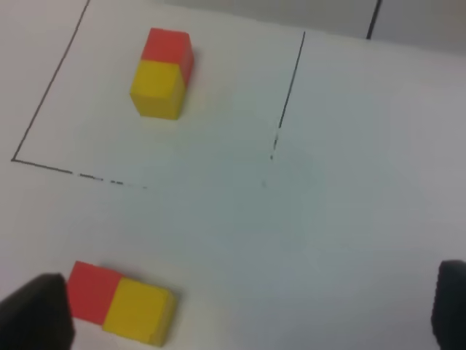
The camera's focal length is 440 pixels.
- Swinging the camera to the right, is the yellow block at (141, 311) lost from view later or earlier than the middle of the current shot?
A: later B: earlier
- B
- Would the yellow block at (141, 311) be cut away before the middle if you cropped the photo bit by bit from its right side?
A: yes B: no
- B
